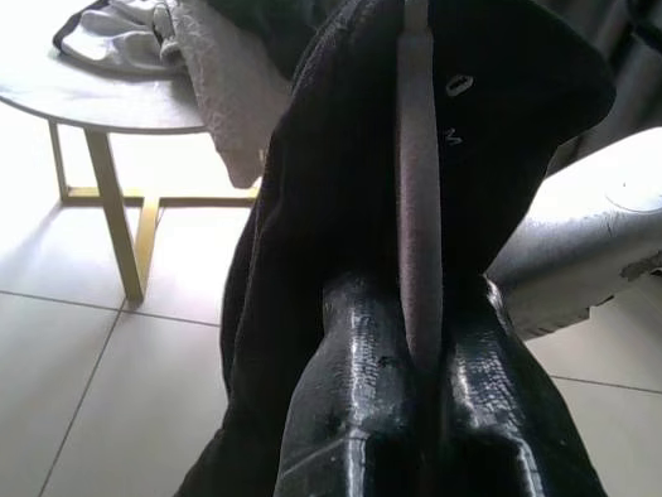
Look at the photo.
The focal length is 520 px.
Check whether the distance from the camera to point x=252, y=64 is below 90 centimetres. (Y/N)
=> Y
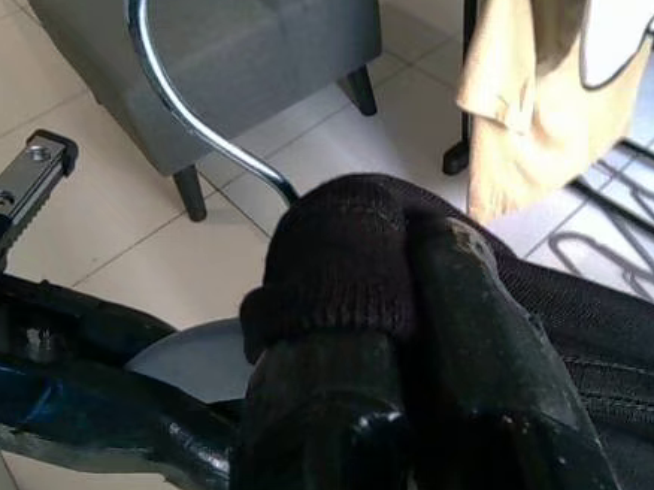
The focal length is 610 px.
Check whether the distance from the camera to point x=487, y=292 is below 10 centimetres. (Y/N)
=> Y
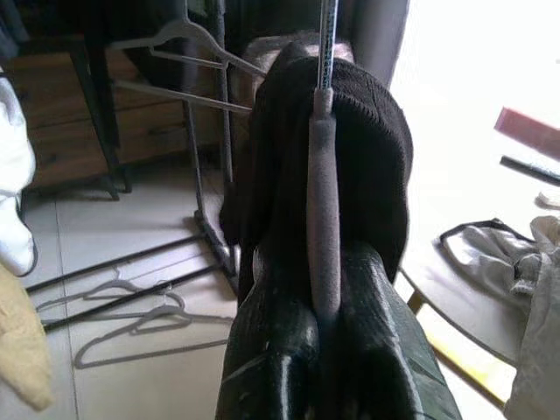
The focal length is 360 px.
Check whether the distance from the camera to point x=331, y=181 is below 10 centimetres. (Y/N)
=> Y
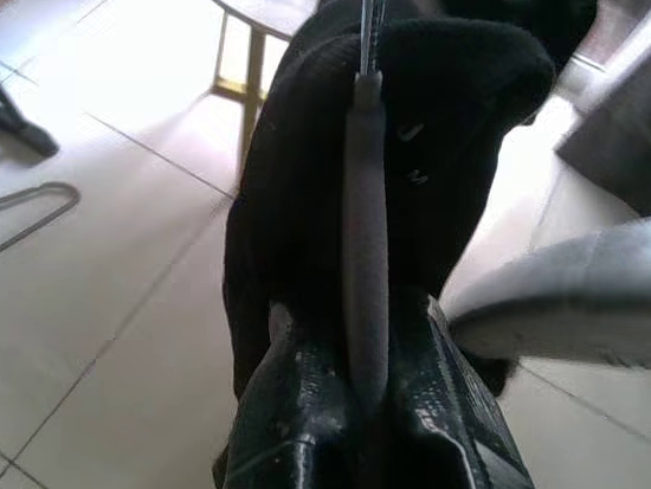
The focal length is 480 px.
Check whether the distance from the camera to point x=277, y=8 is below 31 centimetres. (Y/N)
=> N
